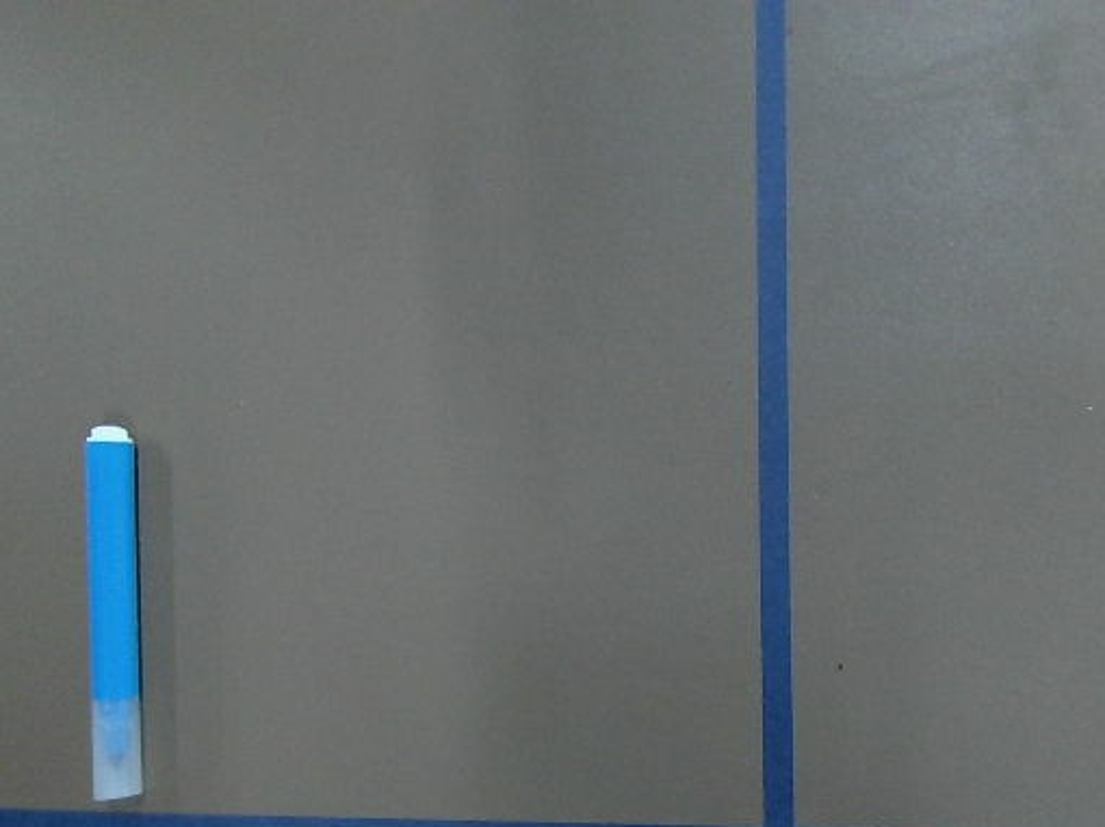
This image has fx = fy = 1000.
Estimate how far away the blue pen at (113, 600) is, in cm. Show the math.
Physical size ≈ 13.5 cm
Opposite edges: (109, 425), (118, 797)
Size in the image = sqrt((118 - 109)^2 + (797 - 425)^2) = 372 px
Distance = focal length * physical size / size in the image = 1000 * 13.5 / 372 = 36.3 cm
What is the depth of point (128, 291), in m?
0.38
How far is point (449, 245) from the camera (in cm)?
35.6
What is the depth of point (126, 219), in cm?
37.6
